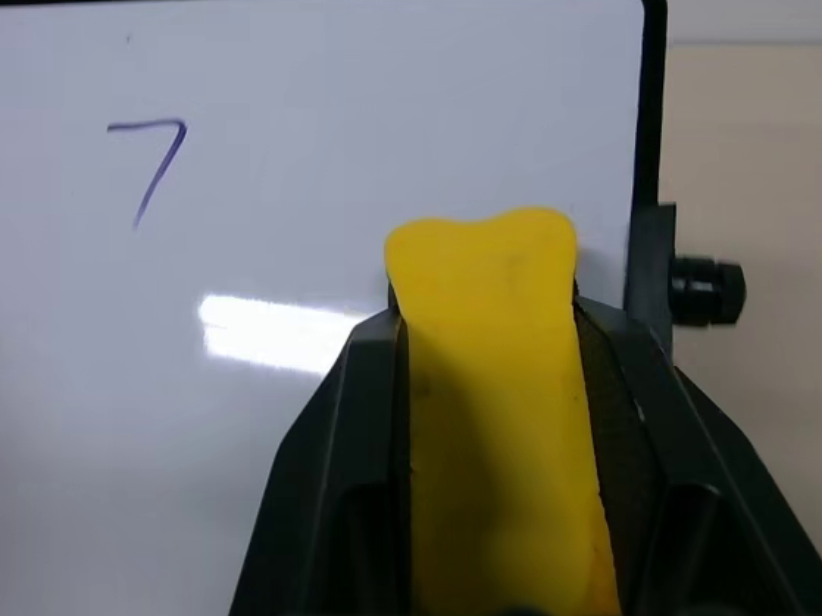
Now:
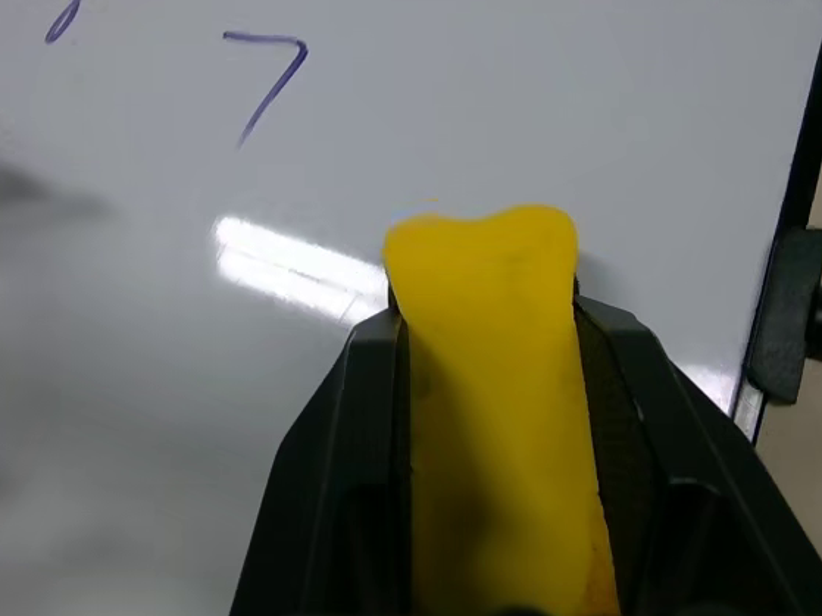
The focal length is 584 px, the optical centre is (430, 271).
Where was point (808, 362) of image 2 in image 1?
[675, 328]
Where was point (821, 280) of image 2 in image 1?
[674, 250]
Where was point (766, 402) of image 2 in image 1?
hidden
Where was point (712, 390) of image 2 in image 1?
hidden
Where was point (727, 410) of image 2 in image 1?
hidden
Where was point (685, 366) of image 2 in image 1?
hidden
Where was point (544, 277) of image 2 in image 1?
moved
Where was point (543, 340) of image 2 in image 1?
moved
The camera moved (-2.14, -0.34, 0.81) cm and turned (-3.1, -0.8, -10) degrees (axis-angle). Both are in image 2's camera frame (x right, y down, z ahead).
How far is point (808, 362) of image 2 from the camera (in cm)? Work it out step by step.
Same point in image 1: (675, 328)
Lens distortion: small
Without the rotation = (675, 328) rotated by (3.1, 0.8, 10) degrees = (672, 339)
Shift in x = 672 - 808 = -136 px
Pixels from centre = 672 - 430 = 242 px
Depth = (focal length × move right - pixels from centre × move ahead) / shift = (584 × (-2.14) - 242 × 0.81) / (-136) = (-1249.76 - 196.02) / (-136) = -1445.78 / (-136) = 10.6 cm
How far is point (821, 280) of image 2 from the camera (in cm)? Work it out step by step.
Same point in image 1: (674, 250)
Lens distortion: small
Without the rotation = (674, 250) rotated by (3.1, 0.8, 10) degrees = (687, 262)
Shift in x = 687 - 821 = -134 px
Pixels from centre = 687 - 430 = 257 px
Depth = (focal length × move right - pixels from centre × move ahead) / shift = (584 × (-2.14) - 257 × 0.81) / (-134) = (-1249.76 - 208.17) / (-134) = -1457.93 / (-134) = 10.9 cm
